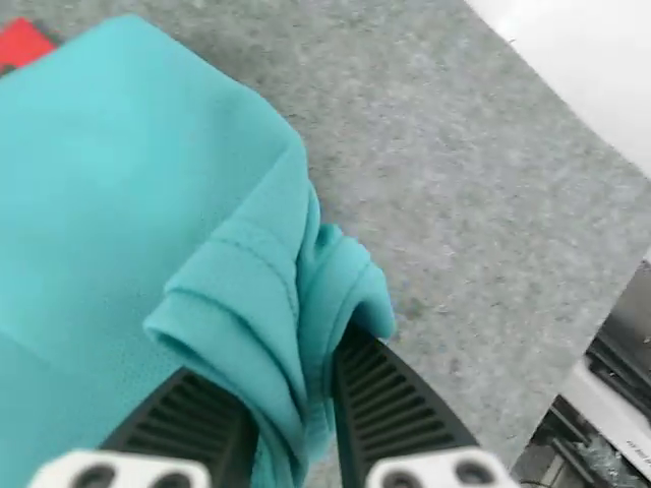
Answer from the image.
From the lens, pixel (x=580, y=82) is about 33.1 centimeters away.
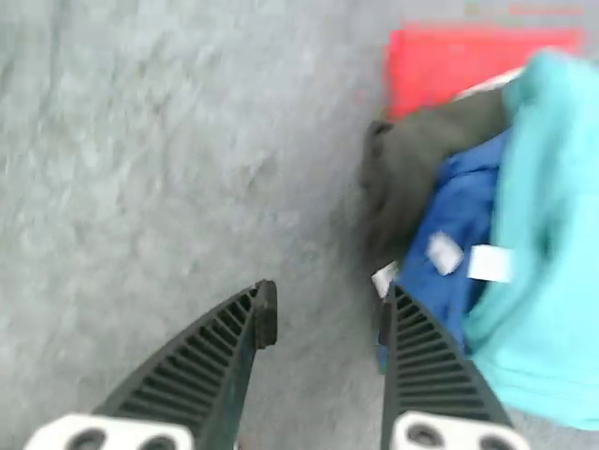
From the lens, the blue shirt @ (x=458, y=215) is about 19.7 centimeters away.
